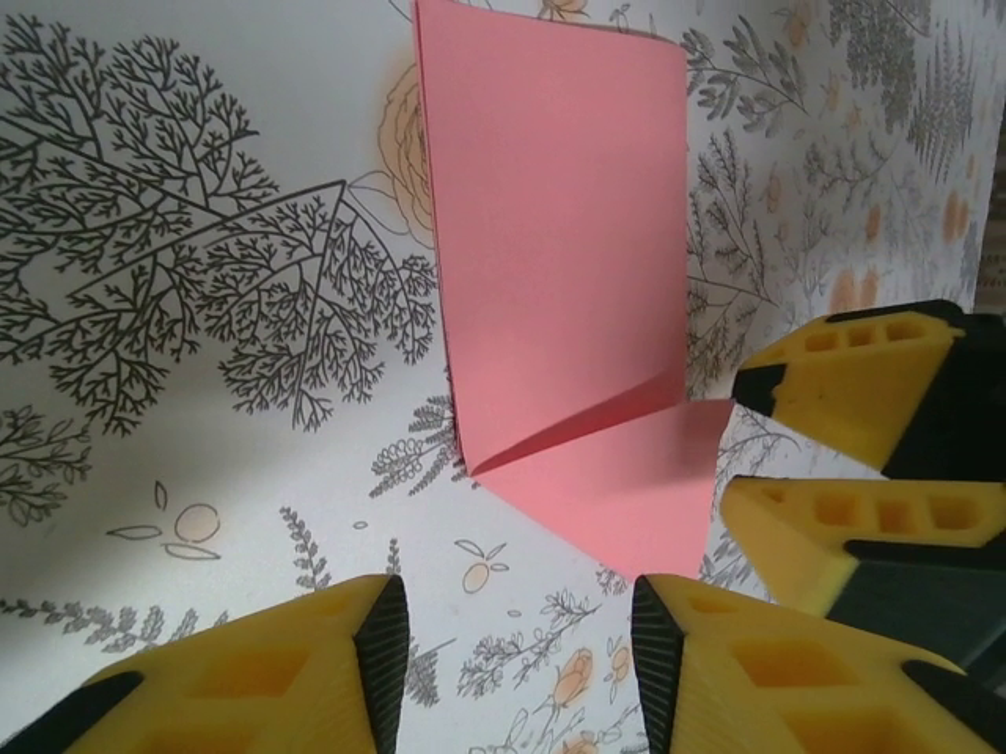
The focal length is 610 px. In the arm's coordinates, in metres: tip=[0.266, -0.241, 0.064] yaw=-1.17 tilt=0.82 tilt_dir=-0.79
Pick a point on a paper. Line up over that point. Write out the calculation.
Paper: at (557, 118)
Where the gripper would land: (350, 514)
Gap right in the picture ≈ 0.061 m
Gap up in the picture ≈ 0.088 m
Picture right, in the arm's axes = (cos(yaw), sin(yaw)) = (cos(-1.17), sin(-1.17)) = (0.390, -0.921)
Picture up, in the arm's axes = (-sin(yaw), cos(yaw)) = (0.921, 0.390)
Move = gap right × picture right + gap up × picture up = 0.061 × (0.390, -0.921) + 0.088 × (0.921, 0.390) = (0.105, -0.022) m
Goal = tip + move = (0.266, -0.241) + (0.105, -0.022) = (0.371, -0.263) m
Length of the move = √(0.105² + (-0.022)²) = 0.107 m
Already lined up (within 0.02 m)? 0.107 ≥ 0.02, so no
